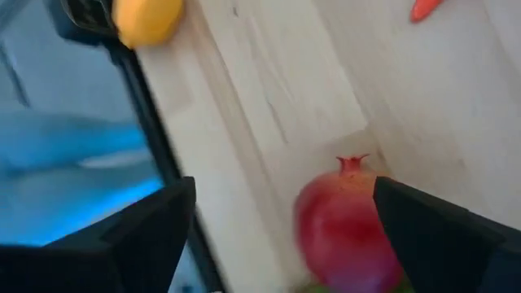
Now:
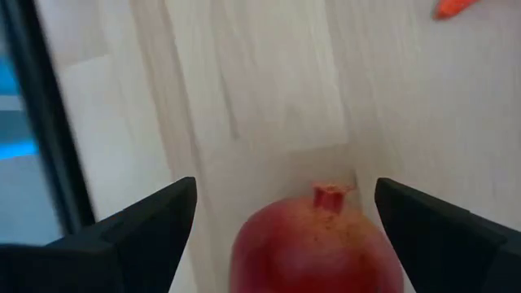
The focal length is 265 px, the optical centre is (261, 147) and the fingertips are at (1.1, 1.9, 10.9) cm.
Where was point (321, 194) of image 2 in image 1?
[343, 162]
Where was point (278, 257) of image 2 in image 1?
[319, 206]
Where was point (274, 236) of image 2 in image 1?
[316, 195]
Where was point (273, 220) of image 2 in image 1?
[315, 186]
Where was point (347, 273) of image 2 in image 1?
[366, 206]
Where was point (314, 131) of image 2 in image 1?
[342, 126]
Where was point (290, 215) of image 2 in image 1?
[326, 179]
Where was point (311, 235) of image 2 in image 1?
[339, 189]
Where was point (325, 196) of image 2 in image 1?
[346, 162]
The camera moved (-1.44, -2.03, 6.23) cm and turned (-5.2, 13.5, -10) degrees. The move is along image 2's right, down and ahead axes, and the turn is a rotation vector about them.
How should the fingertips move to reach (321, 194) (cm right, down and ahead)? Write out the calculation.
Match in image 1: (343, 162)
Lens distortion: small
Without the rotation = (343, 162) rotated by (5.2, -13.5, 10) degrees = (277, 146)
Disparity in y = 146 - 194 = -48 px
Pixels from centre = 146 - 147 = -1 px
Depth = (focal length * move down - pixels from centre * move ahead) / disparity = (265 * (-2.03) - (-1) * 6.23) / (-48) = (-537.95 - (-6.23)) / (-48) = -531.72 / (-48) = 11.1 cm
Right of the camera = (x - centre x) * depth / focal length = (321 - 261) * 11.1 / 265 = 2.5 cm
Down from the camera = (y - centre y) * depth / focal length = (194 - 147) * 11.1 / 265 = 2.0 cm
From the fingertips = (right, down, depth) - fingertips = (2.5, 2.0, 11.1) - (1.1, 1.9, 10.9) = (1.4, 0.1, 0.2) cm
Is that point where the fingertips would close? yes
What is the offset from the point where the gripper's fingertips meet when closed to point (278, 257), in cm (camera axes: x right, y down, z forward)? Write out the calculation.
Match in image 1: (319, 206)
Lens distortion: small
Without the rotation = (319, 206) rotated by (5.2, -13.5, 10) degrees = (247, 184)
Disparity in y = 184 - 257 = -73 px
Pixels from centre = 184 - 147 = 37 px
Depth = (focal length * move down - pixels from centre * move ahead) / disparity = (265 * (-2.03) - 37 * 6.23) / (-73) = (-537.95 - 230.51) / (-73) = -768.46 / (-73) = 10.5 cm
Right of the camera = (x - centre x) * depth / focal length = (278 - 261) * 10.5 / 265 = 0.7 cm
Down from the camera = (y - centre y) * depth / focal length = (257 - 147) * 10.5 / 265 = 4.4 cm
From the fingertips = (right, down, depth) - fingertips = (0.7, 4.4, 10.5) - (1.1, 1.9, 10.9) = (-0.4, 2.5, -0.4) cm
Is that point where the fingertips would close? no
